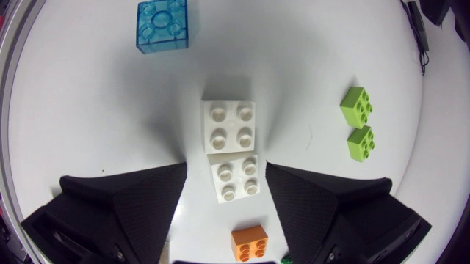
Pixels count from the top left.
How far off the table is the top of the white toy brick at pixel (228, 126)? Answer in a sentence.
Its top is 2.3 centimeters up.

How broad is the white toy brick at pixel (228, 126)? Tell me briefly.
Somewhere near 3.0 centimeters.

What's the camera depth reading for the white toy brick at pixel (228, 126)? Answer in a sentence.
It's about 9.7 centimeters away.

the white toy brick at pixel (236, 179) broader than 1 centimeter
yes

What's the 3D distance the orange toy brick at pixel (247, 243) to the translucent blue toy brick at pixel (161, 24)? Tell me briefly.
About 17.9 centimeters apart.

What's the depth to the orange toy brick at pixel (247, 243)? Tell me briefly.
Around 12.2 centimeters.

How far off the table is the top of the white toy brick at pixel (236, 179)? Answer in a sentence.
It reaches 2.3 centimeters.

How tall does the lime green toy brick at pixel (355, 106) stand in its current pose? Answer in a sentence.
It stands 2.3 centimeters high.

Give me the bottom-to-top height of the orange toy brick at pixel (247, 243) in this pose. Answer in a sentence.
I'd say 2.3 centimeters.

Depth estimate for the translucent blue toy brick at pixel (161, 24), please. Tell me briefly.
Looks like 7.7 centimeters.

